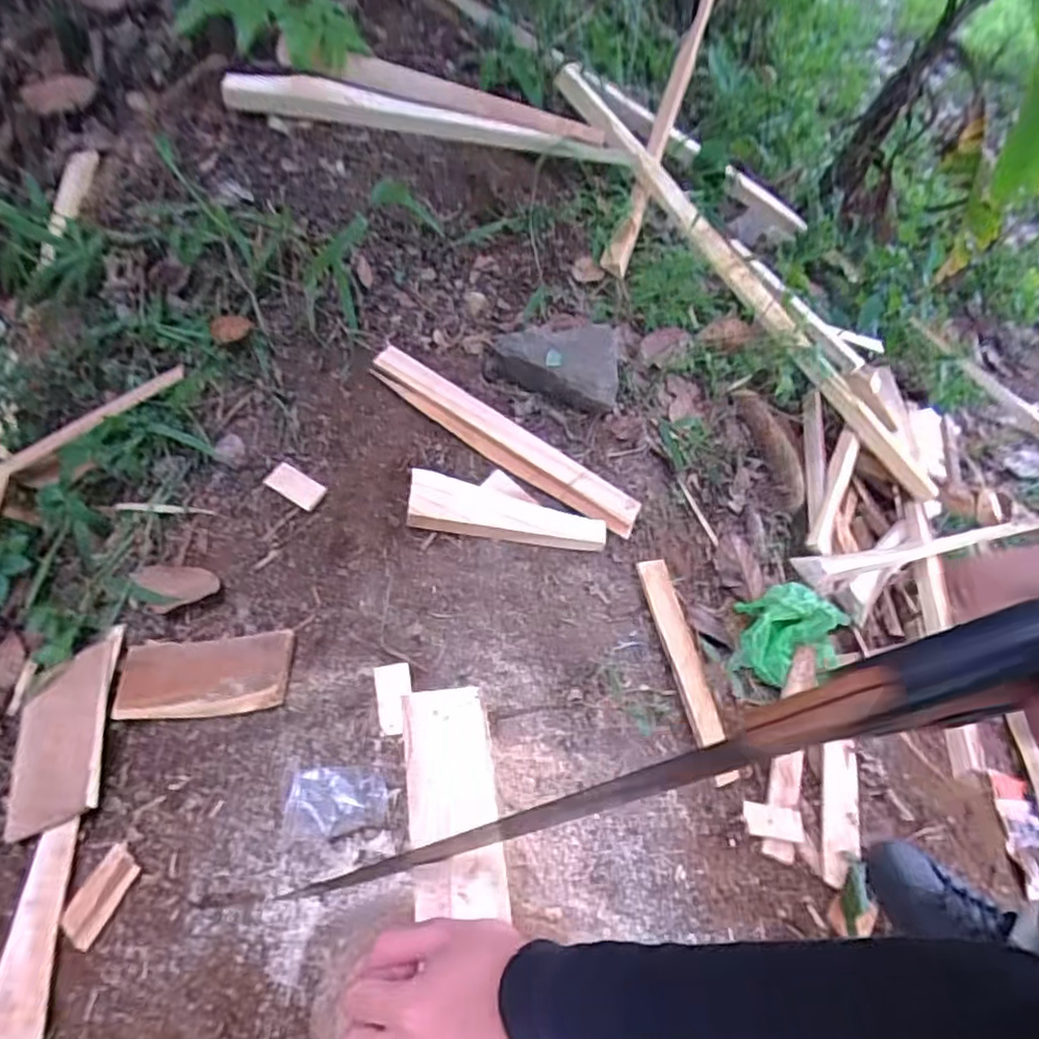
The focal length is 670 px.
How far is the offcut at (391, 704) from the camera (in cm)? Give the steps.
Opposite edges: (391, 663), (398, 736)
Actual span ~ 7.6 cm
Span in pixels = sqrt((398 - 391)**2 + (736 - 663)**2) = 73 px
Distance = focal length * actual span / span in pixels = 670 * 7.6 / 73 = 69.8 cm
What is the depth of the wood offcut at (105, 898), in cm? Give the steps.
Opposite edges: (130, 852), (68, 941)
Actual span ~ 9.6 cm
Span in pixels = sqrt((130 - 68)**2 + (941 - 852)**2) = 108 px
Distance = focal length * actual span / span in pixels = 670 * 9.6 / 108 = 59.6 cm
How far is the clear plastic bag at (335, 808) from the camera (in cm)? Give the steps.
Opposite edges: (284, 803), (389, 803)
Actual span ~ 9.8 cm
Span in pixels = 389 - 284 = 105 px
Distance = focal length * actual span / span in pixels = 670 * 9.8 / 105 = 62.5 cm
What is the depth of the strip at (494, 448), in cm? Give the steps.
Opposite edges: (373, 359), (634, 524)
Actual span ~ 40.7 cm
Span in pixels = sqrt((634 - 373)**2 + (524 - 359)**2) = 309 px
Distance = focal length * actual span / span in pixels = 670 * 40.7 / 309 = 88.2 cm
